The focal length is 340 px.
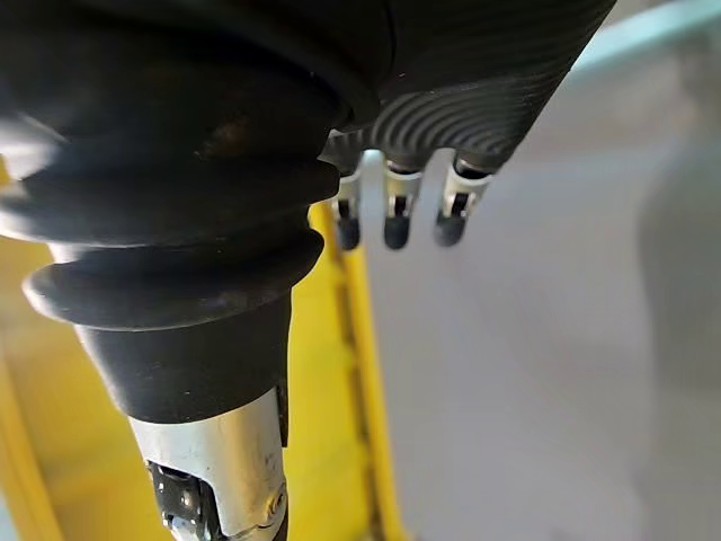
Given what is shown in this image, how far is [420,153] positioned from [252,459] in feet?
0.321

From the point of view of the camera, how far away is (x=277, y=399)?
8.3 cm

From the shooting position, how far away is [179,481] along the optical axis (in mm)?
82

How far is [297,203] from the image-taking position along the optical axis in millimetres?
62

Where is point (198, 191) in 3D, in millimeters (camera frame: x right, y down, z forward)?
(-22, -14, 50)

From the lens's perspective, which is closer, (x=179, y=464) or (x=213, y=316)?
(x=213, y=316)

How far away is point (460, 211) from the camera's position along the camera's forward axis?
0.164 meters

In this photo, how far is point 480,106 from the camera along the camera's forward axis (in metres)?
0.079

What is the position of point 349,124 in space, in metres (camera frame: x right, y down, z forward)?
(0.000, -0.032, 0.069)

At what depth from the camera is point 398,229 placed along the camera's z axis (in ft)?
0.592

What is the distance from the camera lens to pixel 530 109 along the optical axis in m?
0.082

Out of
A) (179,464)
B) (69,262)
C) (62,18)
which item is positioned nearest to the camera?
(62,18)

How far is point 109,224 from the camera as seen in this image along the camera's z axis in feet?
0.157

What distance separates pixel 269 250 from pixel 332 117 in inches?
1.07

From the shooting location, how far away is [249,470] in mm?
83

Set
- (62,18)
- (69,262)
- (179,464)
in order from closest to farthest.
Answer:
(62,18), (69,262), (179,464)

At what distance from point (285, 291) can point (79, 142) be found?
0.124 ft

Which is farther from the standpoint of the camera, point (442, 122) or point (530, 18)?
point (442, 122)

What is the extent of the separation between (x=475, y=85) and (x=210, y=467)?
104 mm

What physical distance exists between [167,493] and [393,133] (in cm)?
10.9

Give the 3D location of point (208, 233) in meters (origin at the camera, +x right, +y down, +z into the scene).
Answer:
(-0.022, -0.008, 0.053)

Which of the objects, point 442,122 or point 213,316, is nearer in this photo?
point 213,316

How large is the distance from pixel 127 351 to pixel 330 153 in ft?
0.246
